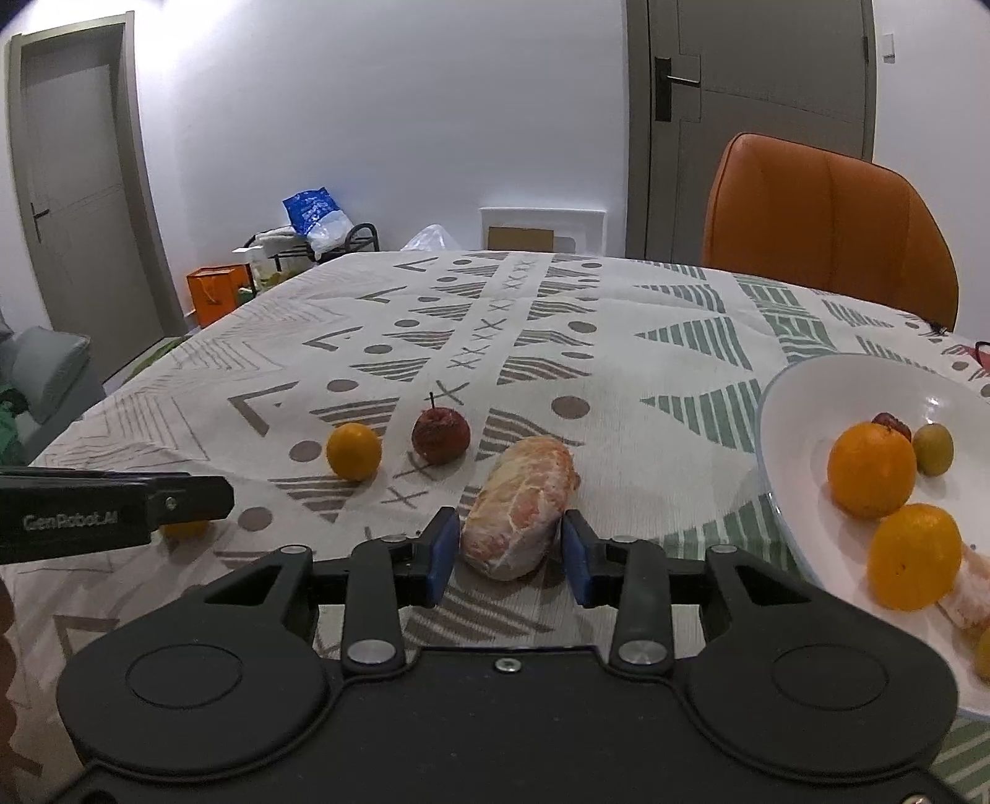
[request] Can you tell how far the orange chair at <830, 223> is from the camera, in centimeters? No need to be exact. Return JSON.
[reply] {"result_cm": 56}
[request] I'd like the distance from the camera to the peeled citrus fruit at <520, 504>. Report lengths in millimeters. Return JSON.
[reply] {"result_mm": 140}
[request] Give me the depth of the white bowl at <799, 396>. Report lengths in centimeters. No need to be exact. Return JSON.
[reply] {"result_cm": 18}
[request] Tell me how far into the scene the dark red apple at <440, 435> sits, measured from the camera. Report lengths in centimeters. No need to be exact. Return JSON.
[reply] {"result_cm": 20}
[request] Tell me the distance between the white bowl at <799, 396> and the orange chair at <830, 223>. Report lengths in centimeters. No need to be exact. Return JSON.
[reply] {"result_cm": 60}
